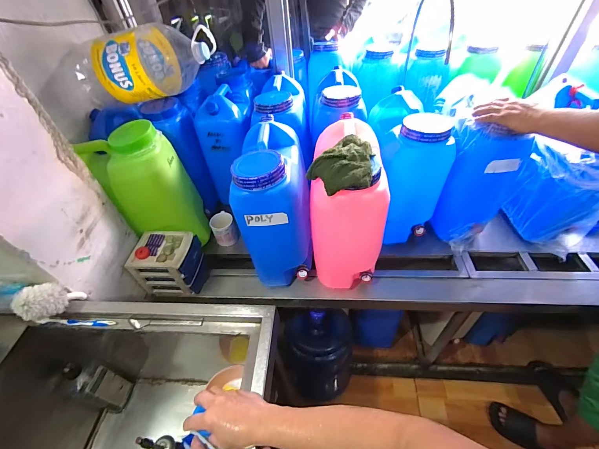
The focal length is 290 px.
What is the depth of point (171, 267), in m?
0.830
